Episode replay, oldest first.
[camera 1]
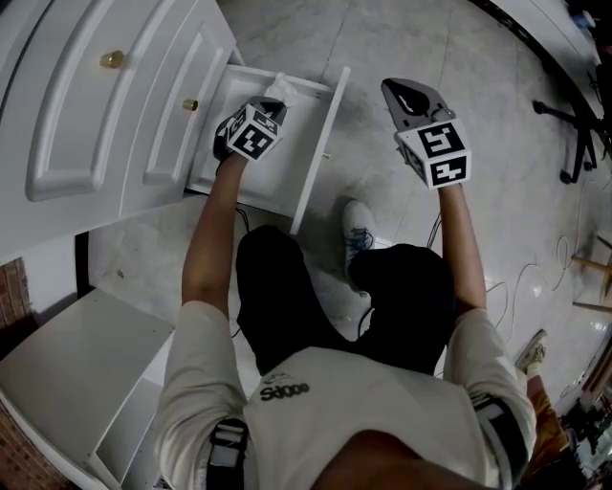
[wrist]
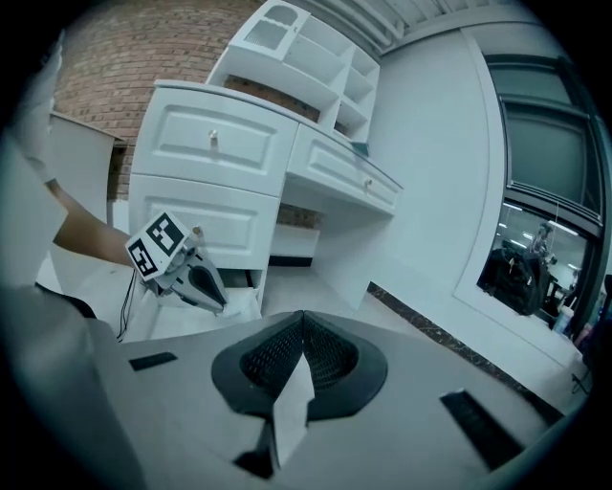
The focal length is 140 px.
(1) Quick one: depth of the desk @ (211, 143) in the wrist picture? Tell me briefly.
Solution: Maybe 261 millimeters.
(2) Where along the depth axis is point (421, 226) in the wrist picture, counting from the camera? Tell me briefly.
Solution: The camera is 792 millimeters from point (421, 226) in the wrist picture.
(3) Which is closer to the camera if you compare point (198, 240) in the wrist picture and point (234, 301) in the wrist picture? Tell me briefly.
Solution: It's point (198, 240) in the wrist picture.
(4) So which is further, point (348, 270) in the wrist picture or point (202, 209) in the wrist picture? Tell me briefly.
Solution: That's point (348, 270) in the wrist picture.
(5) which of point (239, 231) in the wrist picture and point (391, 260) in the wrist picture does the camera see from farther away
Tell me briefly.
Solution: I think point (391, 260) in the wrist picture.
